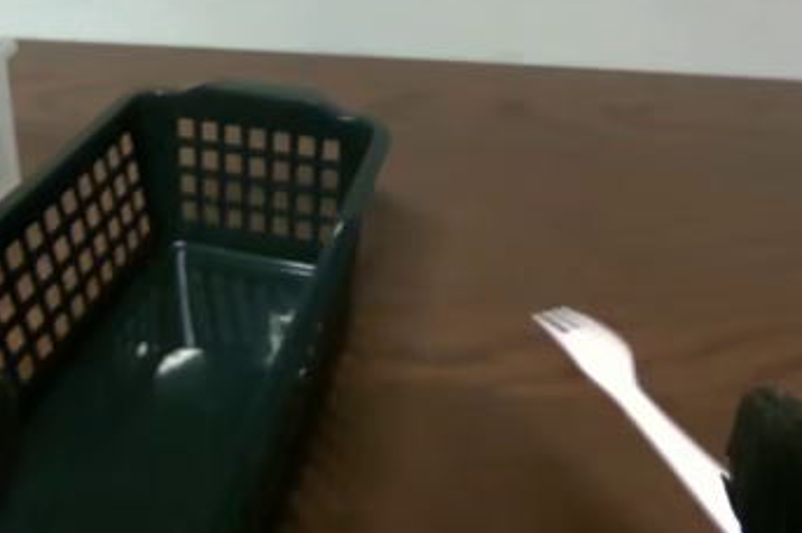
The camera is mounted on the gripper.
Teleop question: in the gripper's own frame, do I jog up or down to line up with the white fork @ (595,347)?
To aim directly at the white fork @ (595,347), the end effector must shift, in its own frame, down.
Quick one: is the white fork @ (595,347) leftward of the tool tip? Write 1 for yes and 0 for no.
0
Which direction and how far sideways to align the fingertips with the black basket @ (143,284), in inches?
4 in to the left to line up with the black basket @ (143,284).
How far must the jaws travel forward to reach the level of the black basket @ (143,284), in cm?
Close to 24 cm.
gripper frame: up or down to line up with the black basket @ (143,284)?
In the tool frame, pointing straight at the black basket @ (143,284) requires the gripper to move down.
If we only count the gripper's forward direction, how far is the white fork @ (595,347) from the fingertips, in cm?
The white fork @ (595,347): 21 cm.
